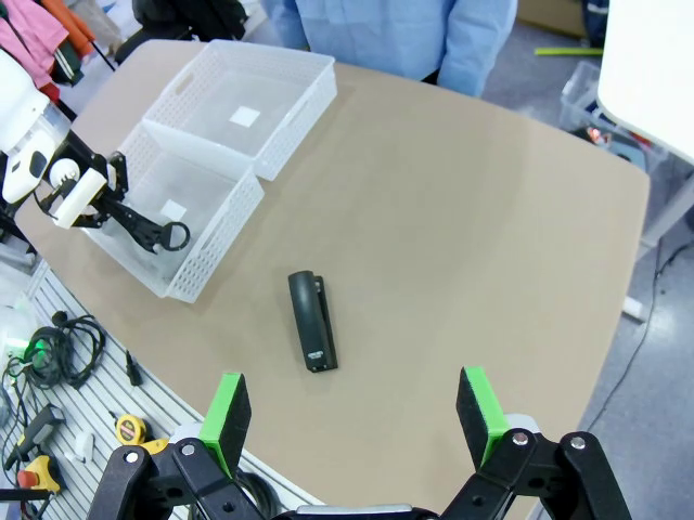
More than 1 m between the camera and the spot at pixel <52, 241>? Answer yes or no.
no

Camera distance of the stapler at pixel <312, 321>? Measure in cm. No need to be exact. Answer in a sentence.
From where the picture was taken, the stapler at pixel <312, 321> is about 44 cm away.

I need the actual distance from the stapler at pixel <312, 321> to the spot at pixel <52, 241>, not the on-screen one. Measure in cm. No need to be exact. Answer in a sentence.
Between the stapler at pixel <312, 321> and the spot at pixel <52, 241>, the distance is 63 cm.

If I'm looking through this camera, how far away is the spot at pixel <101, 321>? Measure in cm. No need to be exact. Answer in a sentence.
The spot at pixel <101, 321> appears at a camera distance of 56 cm.

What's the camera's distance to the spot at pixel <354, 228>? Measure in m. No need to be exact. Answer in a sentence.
In camera coordinates, the spot at pixel <354, 228> has a depth of 0.52 m.

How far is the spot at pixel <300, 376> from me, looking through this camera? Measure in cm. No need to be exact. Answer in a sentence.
The depth of the spot at pixel <300, 376> is 46 cm.

